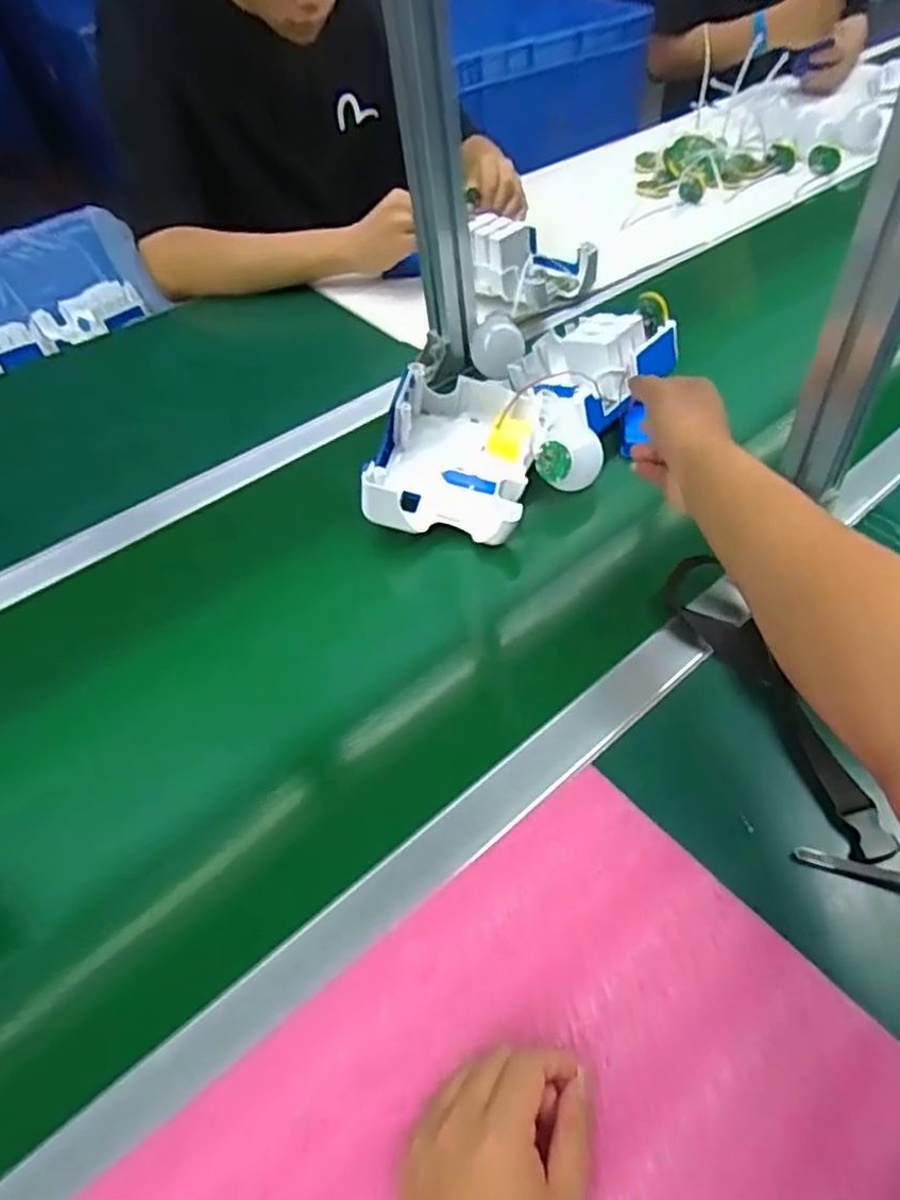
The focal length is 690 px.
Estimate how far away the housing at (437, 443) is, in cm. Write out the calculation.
Edge pixels: (459, 376), (422, 534)
Physical size ≈ 15.1 cm
Apparent size = √((459 − 422)² + (534 − 376)²) = 162 px
Depth = focal length × physical size / apparent size = 690 × 15.1 / 162 = 64.3 cm
